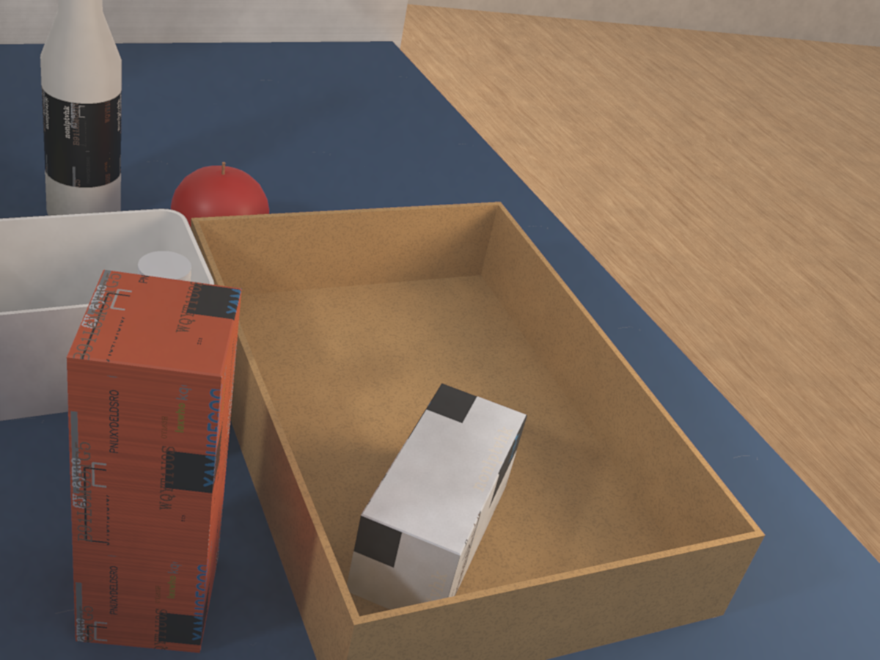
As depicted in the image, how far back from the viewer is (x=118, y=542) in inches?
21.23

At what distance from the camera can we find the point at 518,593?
577mm

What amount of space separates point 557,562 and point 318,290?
31.7cm

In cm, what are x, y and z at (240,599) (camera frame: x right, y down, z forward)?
(-11.6, 15.7, 62.8)

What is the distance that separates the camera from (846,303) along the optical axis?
2.273 meters

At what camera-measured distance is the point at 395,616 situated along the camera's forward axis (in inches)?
21.47

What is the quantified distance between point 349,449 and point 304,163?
1.330 ft

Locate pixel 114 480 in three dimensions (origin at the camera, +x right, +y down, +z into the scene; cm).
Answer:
(-15.5, 7.2, 51.4)

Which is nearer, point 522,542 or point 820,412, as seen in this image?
point 522,542

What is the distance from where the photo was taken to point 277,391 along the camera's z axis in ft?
2.540

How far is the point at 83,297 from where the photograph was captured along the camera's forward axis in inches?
31.51

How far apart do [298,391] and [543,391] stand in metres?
0.189

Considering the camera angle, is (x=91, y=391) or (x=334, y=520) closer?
(x=91, y=391)

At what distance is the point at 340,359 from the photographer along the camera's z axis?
81.6 cm

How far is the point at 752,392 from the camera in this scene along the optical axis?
1955 mm

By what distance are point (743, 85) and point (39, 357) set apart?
9.333ft

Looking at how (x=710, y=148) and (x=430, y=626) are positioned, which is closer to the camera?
(x=430, y=626)
